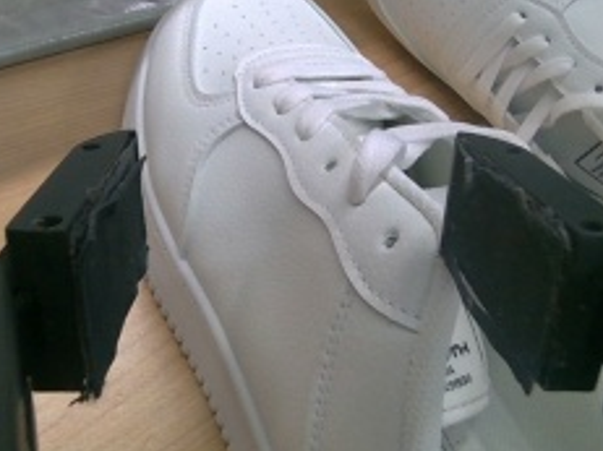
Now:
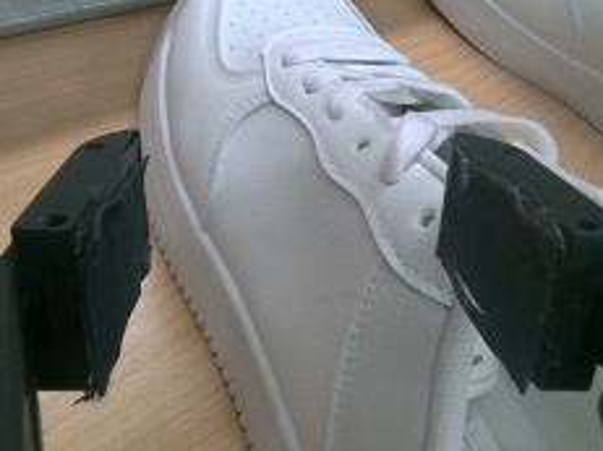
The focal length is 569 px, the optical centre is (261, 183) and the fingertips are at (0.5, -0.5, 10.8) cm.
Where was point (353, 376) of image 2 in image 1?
[326, 406]
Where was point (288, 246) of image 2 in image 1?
[262, 271]
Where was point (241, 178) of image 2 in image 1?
[215, 203]
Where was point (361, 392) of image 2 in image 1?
[334, 421]
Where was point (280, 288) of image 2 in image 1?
[256, 314]
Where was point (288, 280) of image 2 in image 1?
[263, 306]
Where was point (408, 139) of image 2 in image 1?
[373, 158]
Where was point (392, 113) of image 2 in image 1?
[364, 130]
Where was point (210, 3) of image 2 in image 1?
[184, 28]
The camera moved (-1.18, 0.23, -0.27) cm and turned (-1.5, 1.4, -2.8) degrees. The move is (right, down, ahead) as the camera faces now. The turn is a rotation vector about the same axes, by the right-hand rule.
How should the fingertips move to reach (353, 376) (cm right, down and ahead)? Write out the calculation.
Same point in image 1: (326, 406)
Lens distortion: small
Without the rotation = (326, 406) rotated by (1.5, -1.4, 2.8) degrees = (301, 391)
Parallax in x = 301 - 353 = -52 px
Pixels from centre = 301 - 261 = 40 px
Depth = (focal length · move right - pixels from centre · move ahead) / parallax = (569 · (-1.18) - 40 · (-0.27)) / (-52) = (-671.42 - (-10.8)) / (-52) = -660.62 / (-52) = 12.7 cm
Right of the camera = (x - centre x) · depth / focal length = (353 - 261) · 12.7 / 569 = 2.1 cm
Down from the camera = (y - centre y) · depth / focal length = (376 - 183) · 12.7 / 569 = 4.3 cm
From the fingertips = (right, down, depth) - fingertips = (2.1, 4.3, 12.7) - (0.5, -0.5, 10.8) = (1.6, 4.8, 1.9) cm
Is that point where the fingertips would close? no
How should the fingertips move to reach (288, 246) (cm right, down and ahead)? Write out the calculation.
Same point in image 1: (262, 271)
Lens distortion: small
Without the rotation = (262, 271) rotated by (1.5, -1.4, 2.8) degrees = (244, 255)
Parallax in x = 244 - 288 = -44 px
Pixels from centre = 244 - 261 = -17 px
Depth = (focal length · move right - pixels from centre · move ahead) / parallax = (569 · (-1.18) - (-17) · (-0.27)) / (-44) = (-671.42 - 4.59) / (-44) = -676.01 / (-44) = 15.4 cm
Right of the camera = (x - centre x) · depth / focal length = (288 - 261) · 15.4 / 569 = 0.7 cm
Down from the camera = (y - centre y) · depth / focal length = (246 - 183) · 15.4 / 569 = 1.7 cm
From the fingertips = (right, down, depth) - fingertips = (0.7, 1.7, 15.4) - (0.5, -0.5, 10.8) = (0.2, 2.2, 4.6) cm
Is that point where the fingertips would close? no
